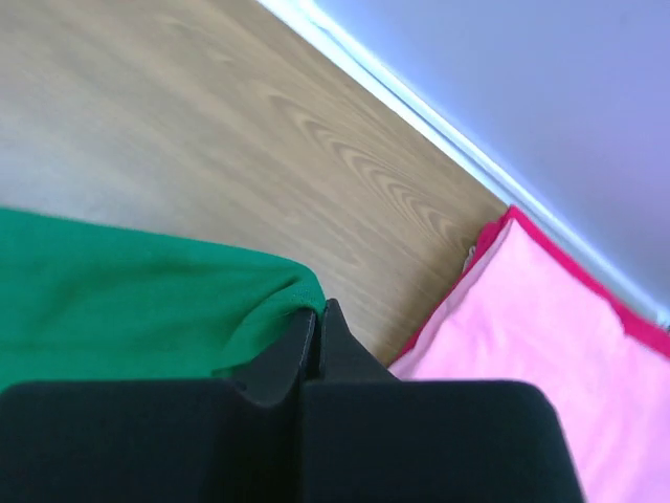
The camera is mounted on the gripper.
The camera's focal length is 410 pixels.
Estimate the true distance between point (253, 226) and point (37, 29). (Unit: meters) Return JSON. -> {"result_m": 0.207}
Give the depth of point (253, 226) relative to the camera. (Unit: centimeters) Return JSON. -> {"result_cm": 32.9}
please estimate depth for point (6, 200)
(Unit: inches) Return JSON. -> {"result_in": 10.9}
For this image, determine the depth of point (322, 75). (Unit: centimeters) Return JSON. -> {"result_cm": 35.8}
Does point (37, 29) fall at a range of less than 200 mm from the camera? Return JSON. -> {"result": false}
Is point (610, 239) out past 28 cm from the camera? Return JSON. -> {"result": true}
